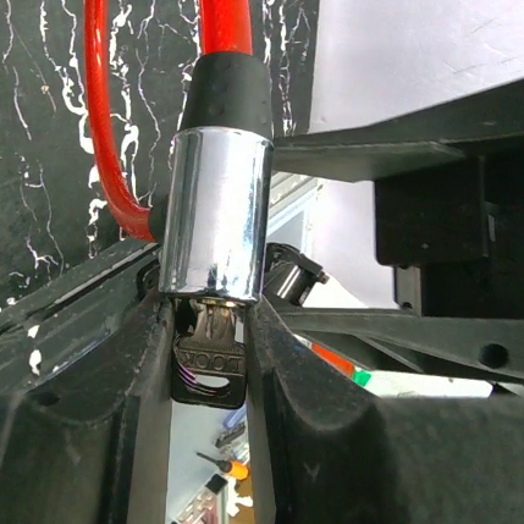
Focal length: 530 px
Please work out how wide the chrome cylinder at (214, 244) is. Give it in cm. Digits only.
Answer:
2.4
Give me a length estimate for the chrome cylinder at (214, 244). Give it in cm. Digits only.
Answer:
3.9
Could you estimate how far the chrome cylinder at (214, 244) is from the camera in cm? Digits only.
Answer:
11.8
